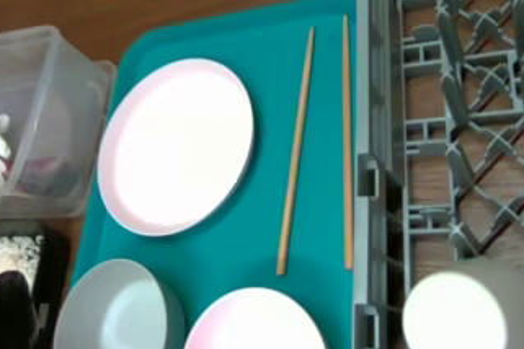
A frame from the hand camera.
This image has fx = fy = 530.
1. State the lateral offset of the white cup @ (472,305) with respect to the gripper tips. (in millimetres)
right 98
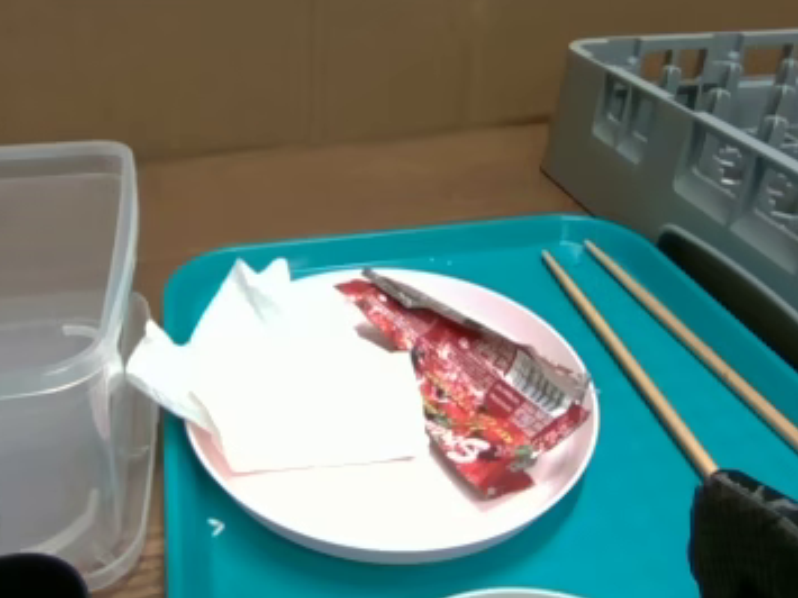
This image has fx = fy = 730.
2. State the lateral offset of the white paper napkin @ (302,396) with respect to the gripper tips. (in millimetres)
left 20
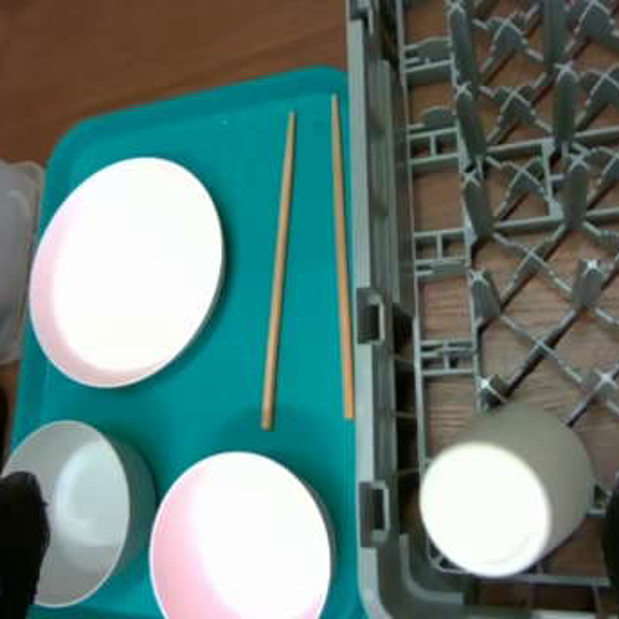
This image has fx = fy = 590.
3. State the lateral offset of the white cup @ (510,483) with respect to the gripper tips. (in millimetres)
right 76
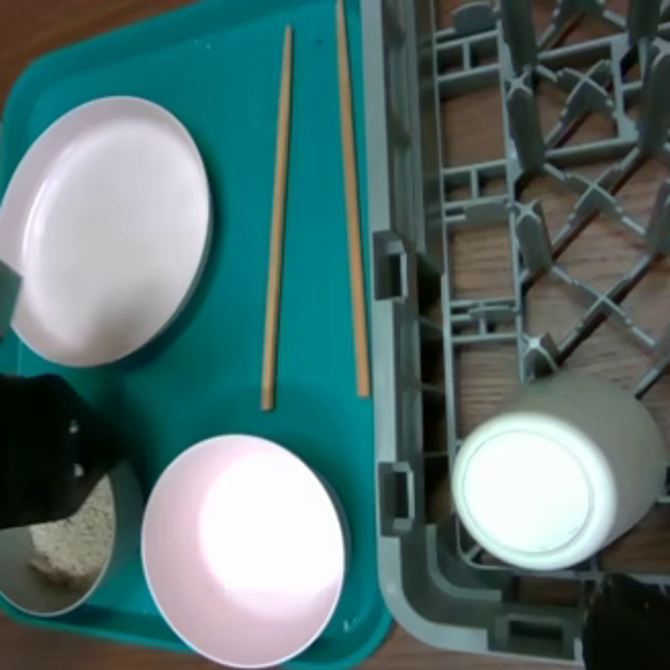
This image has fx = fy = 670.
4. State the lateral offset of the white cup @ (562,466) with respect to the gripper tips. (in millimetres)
right 99
